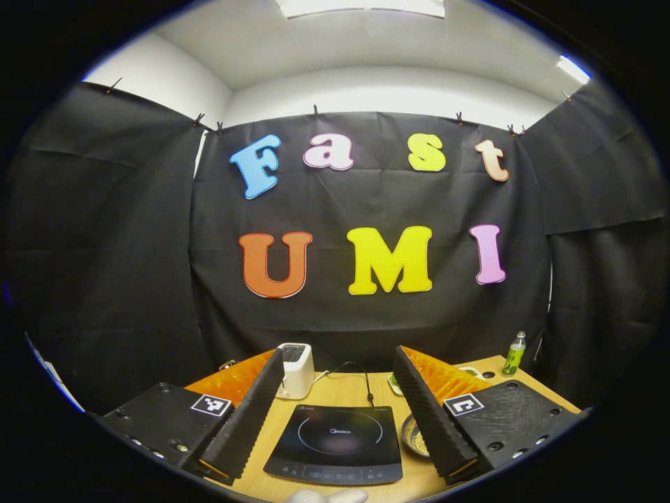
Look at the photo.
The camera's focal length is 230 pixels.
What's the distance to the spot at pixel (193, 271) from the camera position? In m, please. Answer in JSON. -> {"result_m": 0.864}
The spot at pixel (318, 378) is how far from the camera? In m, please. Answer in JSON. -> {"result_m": 0.670}
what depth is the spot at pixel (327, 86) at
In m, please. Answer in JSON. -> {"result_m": 1.130}
